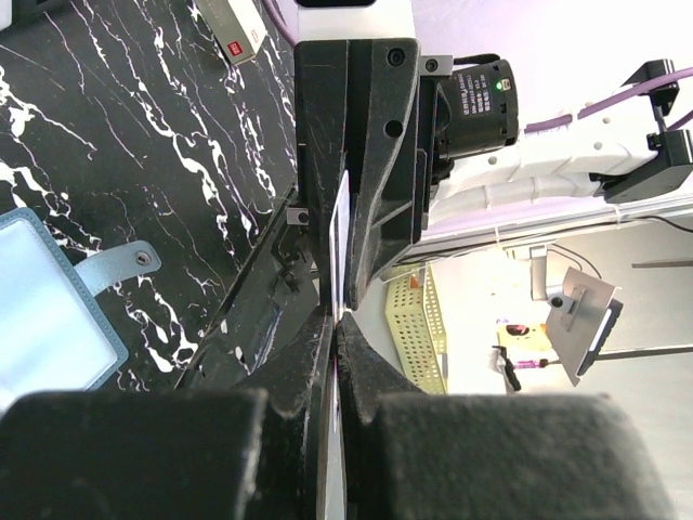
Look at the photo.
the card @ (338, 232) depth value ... 15 centimetres
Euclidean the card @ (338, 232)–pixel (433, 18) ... 62 centimetres
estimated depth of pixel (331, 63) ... 19 centimetres
